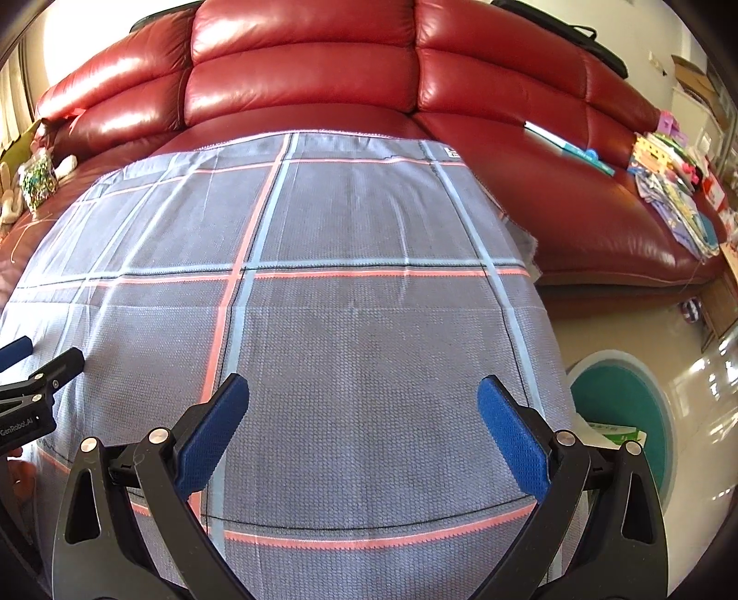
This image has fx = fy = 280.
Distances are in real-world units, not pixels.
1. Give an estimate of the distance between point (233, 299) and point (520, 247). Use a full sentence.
The segment joining point (233, 299) and point (520, 247) has a length of 36.9 cm.
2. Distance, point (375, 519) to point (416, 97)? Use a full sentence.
The segment joining point (375, 519) and point (416, 97) has a length of 90.9 cm.
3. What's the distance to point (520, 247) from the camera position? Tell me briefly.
Point (520, 247) appears at a camera distance of 35.3 cm.
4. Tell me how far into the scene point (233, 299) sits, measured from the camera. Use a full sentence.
Seen from the camera, point (233, 299) lies at a depth of 16.1 cm.
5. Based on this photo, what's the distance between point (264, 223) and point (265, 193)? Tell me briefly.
The distance from point (264, 223) to point (265, 193) is 4.7 cm.
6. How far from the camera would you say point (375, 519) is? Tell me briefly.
Measured from the camera, point (375, 519) is 9.5 cm away.
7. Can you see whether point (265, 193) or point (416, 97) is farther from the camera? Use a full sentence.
Between point (265, 193) and point (416, 97), the object deeper in the scene is point (416, 97).
